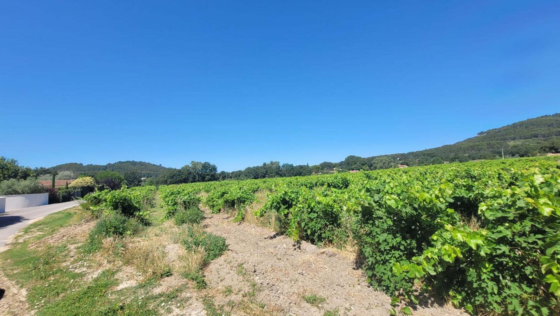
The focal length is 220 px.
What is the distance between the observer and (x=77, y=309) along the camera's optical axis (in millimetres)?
3911

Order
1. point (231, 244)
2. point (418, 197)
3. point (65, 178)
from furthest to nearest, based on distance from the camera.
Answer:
1. point (65, 178)
2. point (231, 244)
3. point (418, 197)

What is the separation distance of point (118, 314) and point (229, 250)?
285 cm

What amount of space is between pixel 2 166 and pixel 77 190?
392 inches

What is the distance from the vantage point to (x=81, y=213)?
12458mm

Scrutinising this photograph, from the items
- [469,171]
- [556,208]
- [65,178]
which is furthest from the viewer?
[65,178]

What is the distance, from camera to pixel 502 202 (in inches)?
107

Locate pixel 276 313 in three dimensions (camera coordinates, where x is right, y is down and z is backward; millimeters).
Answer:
(-46, 2381, -3429)

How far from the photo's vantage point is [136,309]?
3.80 metres

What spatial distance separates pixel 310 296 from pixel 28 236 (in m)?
12.9

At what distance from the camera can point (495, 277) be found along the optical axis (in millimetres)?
2732

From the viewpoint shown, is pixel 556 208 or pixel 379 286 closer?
pixel 556 208

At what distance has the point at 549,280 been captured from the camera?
208 cm

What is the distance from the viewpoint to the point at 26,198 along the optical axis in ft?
85.4

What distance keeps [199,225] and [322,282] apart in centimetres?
673

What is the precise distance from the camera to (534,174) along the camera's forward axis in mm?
3382

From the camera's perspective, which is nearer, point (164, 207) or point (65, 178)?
point (164, 207)

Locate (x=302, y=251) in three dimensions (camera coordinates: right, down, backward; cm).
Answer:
(55, 236, -563)

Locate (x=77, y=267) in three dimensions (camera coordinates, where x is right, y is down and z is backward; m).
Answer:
(-5.46, 2.96, -6.02)

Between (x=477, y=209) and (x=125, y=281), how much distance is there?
839cm

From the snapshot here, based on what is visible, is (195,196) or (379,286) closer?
(379,286)

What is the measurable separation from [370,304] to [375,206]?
1.48 metres

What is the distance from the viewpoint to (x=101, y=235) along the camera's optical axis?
7.72m
